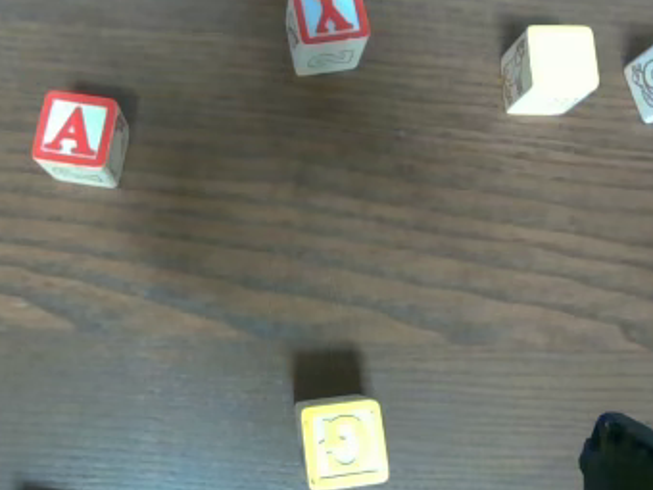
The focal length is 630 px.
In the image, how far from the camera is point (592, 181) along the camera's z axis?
301 millimetres

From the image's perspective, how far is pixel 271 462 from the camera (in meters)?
0.259

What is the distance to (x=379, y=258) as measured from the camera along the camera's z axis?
28.0 centimetres

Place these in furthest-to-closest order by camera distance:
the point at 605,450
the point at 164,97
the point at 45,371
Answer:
the point at 164,97 → the point at 45,371 → the point at 605,450

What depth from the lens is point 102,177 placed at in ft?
0.824

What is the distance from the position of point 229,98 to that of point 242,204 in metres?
0.051

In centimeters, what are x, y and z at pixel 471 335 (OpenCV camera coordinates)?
(6.2, 3.9, 28.0)

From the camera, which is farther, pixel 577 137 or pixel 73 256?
pixel 577 137

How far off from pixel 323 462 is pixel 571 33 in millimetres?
208

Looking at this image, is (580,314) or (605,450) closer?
(605,450)

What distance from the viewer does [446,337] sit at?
0.913 ft

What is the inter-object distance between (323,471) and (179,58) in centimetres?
19.0

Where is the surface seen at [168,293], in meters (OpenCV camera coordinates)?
(-0.069, 0.021, 0.265)

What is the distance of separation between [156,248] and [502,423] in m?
0.166

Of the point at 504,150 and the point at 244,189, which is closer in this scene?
the point at 244,189

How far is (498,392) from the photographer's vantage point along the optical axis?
0.277 metres

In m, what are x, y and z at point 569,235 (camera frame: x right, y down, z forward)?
(0.110, -0.005, 0.295)

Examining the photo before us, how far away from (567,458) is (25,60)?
29.8cm

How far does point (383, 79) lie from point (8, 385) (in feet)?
0.702

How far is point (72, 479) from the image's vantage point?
0.246 meters

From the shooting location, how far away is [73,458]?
0.248 meters

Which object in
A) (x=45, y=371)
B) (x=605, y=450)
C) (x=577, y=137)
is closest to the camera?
(x=605, y=450)

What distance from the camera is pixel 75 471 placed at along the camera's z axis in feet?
0.810
